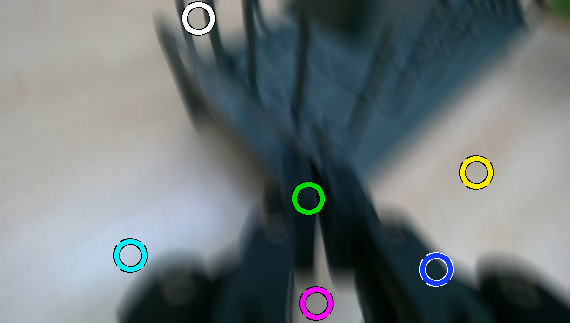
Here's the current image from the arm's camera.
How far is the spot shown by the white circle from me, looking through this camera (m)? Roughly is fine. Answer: 0.21
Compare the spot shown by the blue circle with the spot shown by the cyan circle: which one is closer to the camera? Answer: spot shown by the blue circle
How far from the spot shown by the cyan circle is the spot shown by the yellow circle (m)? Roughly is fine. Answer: 0.19
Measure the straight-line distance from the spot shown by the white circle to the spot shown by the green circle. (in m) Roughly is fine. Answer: 0.19
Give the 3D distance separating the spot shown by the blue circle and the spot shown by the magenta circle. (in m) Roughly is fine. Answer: 0.08
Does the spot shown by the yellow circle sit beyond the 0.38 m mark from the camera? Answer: Nope
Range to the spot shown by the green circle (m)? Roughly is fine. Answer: 0.08
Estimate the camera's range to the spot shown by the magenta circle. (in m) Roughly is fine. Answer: 0.13
